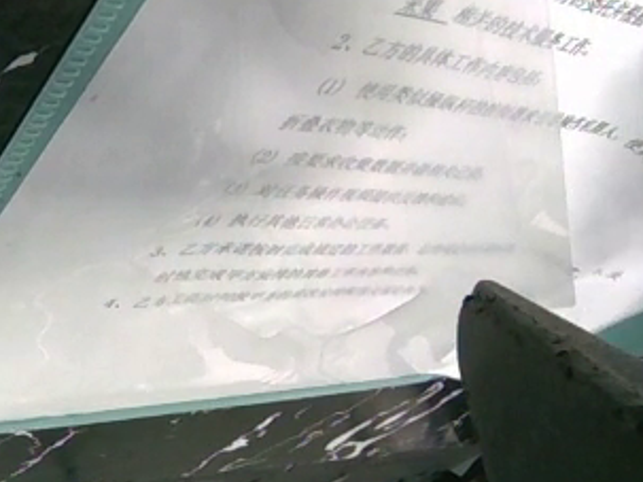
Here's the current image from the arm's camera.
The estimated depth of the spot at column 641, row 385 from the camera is 10.2 centimeters.
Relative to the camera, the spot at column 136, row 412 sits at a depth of 22.7 centimeters.
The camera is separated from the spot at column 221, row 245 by 17.1 centimeters.
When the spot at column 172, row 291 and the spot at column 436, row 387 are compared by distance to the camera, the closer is the spot at column 172, row 291.
